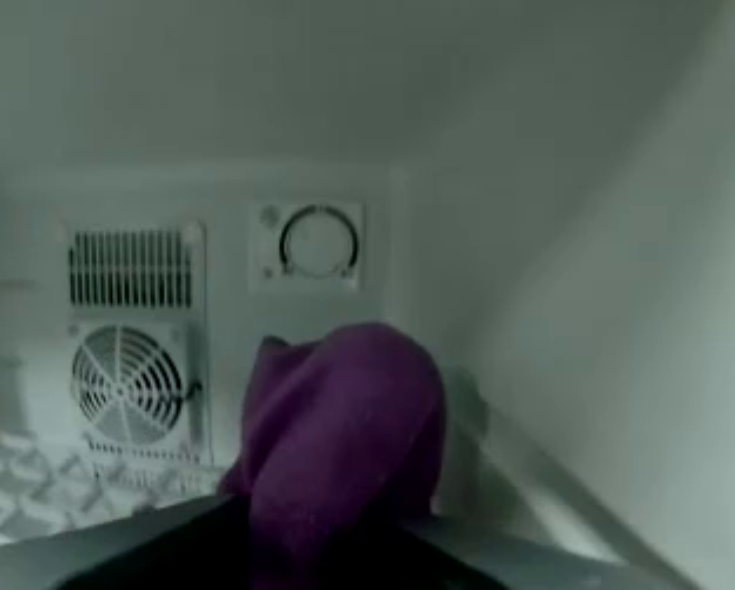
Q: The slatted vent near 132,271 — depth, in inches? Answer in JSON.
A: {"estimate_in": 6.9}
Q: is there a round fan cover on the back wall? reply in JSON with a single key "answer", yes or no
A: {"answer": "yes"}
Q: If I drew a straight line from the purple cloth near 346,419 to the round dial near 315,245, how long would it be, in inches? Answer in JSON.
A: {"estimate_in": 4.6}
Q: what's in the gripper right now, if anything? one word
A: Cloth
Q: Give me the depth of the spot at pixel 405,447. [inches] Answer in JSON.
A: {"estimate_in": 3.4}
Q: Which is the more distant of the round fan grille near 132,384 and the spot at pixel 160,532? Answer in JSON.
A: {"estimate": "round fan grille near 132,384"}
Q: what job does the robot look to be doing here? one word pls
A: Cleaning
